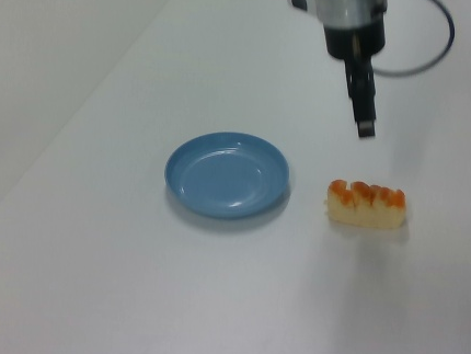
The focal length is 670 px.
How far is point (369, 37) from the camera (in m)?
0.837
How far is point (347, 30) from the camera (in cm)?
83.5
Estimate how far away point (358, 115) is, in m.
0.864
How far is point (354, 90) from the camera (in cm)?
84.5
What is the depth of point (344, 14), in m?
0.813
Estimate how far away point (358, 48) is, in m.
0.845
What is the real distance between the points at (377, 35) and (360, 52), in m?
0.029
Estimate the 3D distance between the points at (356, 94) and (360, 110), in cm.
3.4
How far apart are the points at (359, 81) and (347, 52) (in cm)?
4.2
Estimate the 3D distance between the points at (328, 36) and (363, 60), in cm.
5.4
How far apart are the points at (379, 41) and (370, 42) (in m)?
0.016
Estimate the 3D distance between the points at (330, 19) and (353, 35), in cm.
3.9
